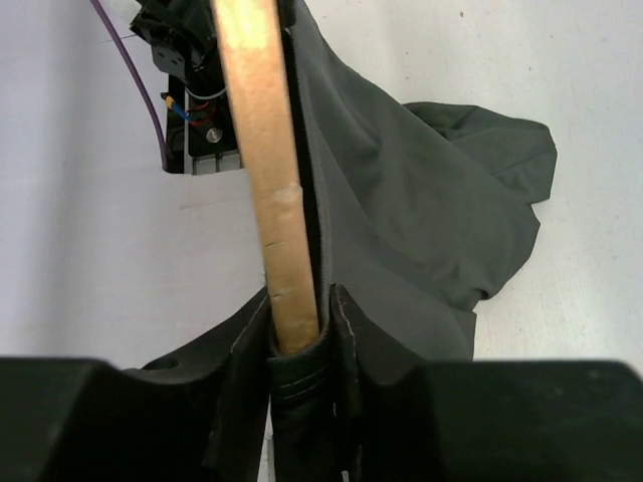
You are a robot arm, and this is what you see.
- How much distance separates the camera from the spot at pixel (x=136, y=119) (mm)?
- Approx. 505 mm
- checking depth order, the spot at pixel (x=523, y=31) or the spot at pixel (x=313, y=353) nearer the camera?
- The spot at pixel (x=313, y=353)
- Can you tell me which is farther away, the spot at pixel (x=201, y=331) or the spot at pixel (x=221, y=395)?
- The spot at pixel (x=201, y=331)
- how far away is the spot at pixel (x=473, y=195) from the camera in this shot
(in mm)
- Approx. 382 mm
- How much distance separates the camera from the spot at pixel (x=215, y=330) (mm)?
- Approx. 97 mm
